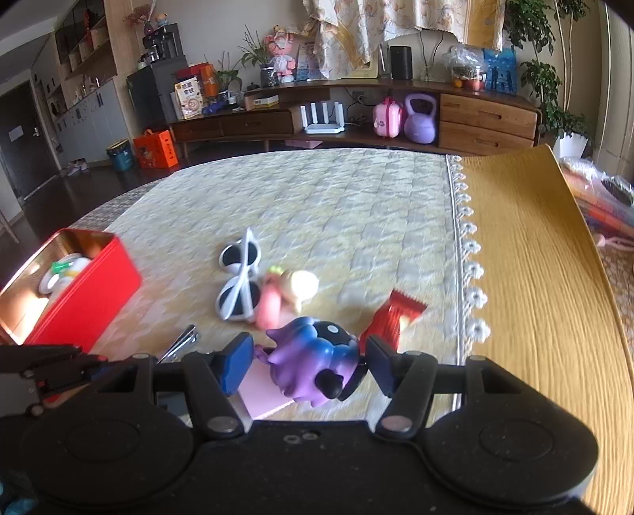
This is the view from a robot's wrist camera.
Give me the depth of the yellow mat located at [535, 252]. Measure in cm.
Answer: around 24.7 centimetres
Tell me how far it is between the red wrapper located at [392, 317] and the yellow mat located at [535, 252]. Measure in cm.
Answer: around 19.7 centimetres
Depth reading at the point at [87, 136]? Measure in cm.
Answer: around 261.9 centimetres
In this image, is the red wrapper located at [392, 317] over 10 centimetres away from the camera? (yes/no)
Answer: yes
